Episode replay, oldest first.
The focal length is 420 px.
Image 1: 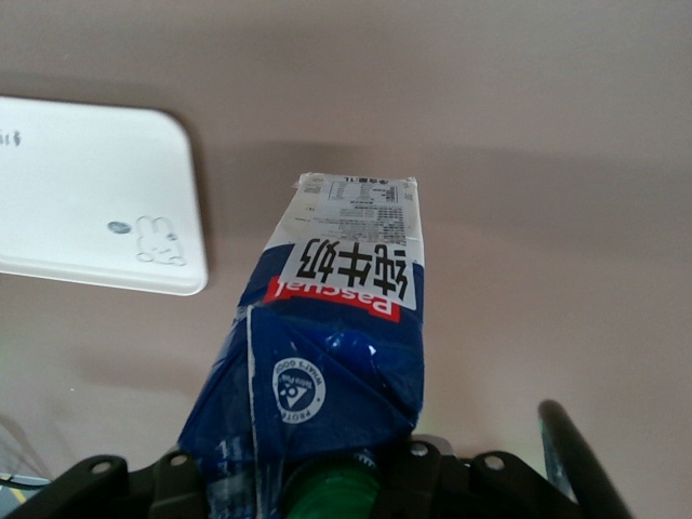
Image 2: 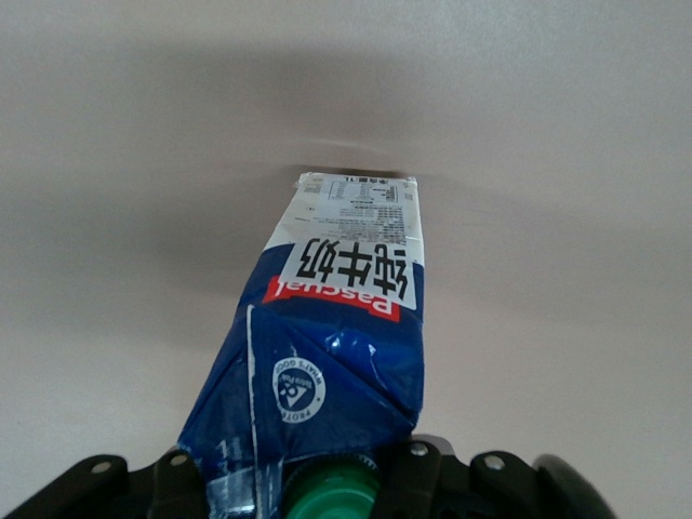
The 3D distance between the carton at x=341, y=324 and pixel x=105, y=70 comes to 25.8 centimeters.
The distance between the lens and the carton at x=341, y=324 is 12.7 centimeters.
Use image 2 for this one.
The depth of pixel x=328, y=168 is 29.2 centimeters.
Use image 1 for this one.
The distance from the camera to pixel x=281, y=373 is 11.8 centimeters.
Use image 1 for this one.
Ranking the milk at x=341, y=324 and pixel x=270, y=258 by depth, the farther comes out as pixel x=270, y=258.
